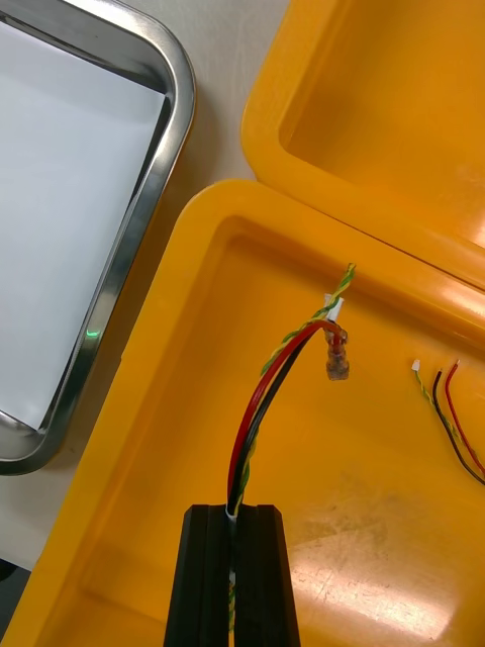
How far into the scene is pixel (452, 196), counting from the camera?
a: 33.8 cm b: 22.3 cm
b
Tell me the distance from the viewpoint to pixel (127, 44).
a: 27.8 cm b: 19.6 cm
b
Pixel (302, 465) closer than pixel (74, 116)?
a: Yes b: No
b
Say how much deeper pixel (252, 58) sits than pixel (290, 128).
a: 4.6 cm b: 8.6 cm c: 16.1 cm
a
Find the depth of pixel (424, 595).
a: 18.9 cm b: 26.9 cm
b
